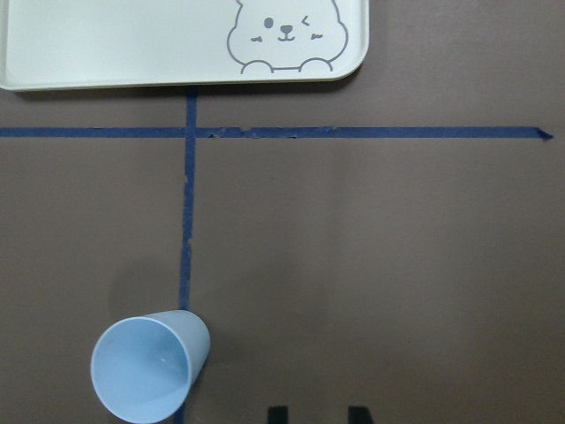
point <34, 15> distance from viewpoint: 416 mm
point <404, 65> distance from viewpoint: 368 mm
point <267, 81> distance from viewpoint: 375 mm
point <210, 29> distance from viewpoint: 391 mm
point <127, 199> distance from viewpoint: 393 mm
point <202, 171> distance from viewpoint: 386 mm
